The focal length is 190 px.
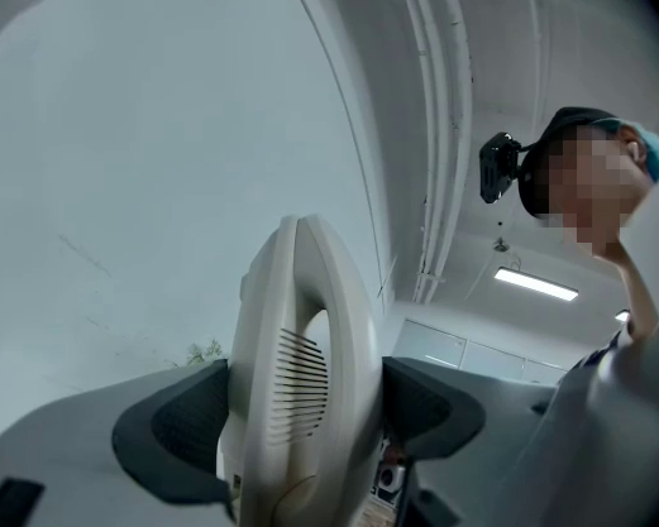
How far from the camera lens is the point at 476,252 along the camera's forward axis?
2736 millimetres

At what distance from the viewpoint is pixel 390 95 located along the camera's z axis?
1.333 metres

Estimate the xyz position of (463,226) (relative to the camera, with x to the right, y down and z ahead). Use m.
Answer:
(1.977, -0.531, 2.550)

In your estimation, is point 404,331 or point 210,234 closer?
point 210,234

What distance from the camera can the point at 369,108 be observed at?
1087mm

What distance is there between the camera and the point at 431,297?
10.412ft

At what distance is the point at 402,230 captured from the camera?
2.470m

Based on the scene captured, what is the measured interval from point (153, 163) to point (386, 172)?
1.624 meters

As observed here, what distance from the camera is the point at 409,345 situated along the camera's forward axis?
2867 millimetres

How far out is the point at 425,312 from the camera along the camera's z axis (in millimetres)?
3075

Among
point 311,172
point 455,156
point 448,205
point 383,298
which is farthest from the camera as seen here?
point 383,298

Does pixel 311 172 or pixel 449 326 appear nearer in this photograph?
pixel 311 172

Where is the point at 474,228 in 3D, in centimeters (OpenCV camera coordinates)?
(210.3, -50.3, 244.9)

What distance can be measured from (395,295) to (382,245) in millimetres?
1803

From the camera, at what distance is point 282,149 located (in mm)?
561

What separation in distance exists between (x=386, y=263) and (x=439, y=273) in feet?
2.908

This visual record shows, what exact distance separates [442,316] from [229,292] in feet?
11.089

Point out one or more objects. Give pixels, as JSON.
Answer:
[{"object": "ceiling strip lamp", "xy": [534, 283]}]
